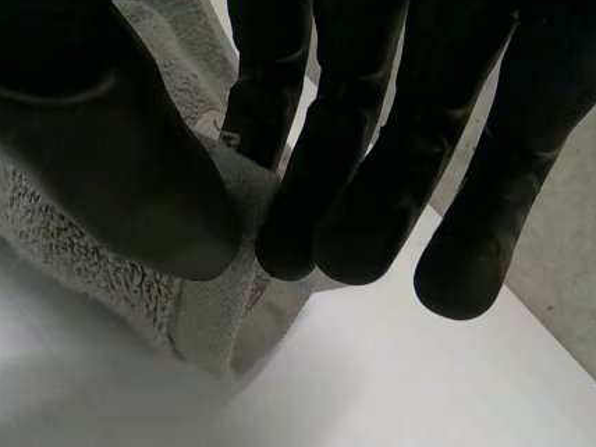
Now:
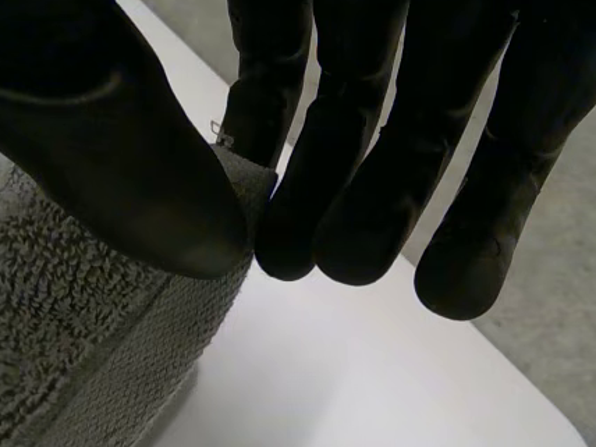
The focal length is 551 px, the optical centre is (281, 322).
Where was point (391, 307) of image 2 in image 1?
[526, 348]
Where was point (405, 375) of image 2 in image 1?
[548, 406]
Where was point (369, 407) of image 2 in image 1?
[529, 427]
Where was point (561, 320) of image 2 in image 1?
out of view
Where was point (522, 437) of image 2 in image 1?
out of view
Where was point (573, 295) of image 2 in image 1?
out of view
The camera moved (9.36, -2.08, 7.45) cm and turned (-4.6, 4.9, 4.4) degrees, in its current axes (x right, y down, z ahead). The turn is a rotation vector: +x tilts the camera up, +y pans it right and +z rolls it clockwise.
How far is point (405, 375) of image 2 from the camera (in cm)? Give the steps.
In image 1: (548, 406)
Lens distortion: small
With the camera's turn undone = (548, 406) rotated by (4.6, -4.9, -4.4) degrees = (494, 341)
Disparity in x = 494 - 405 = 89 px
Pixels from centre = 494 - 281 = 213 px
Depth = (focal length * move right - pixels from centre * move ahead) / disparity = (551 * 9.36 - 213 * 7.45) / 89 = (5157.36 - 1586.85) / 89 = 3570.51 / 89 = 40.1 cm
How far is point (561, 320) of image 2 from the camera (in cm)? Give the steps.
In image 1: out of view, so can't triangulate
Depth ~ 53.3 cm
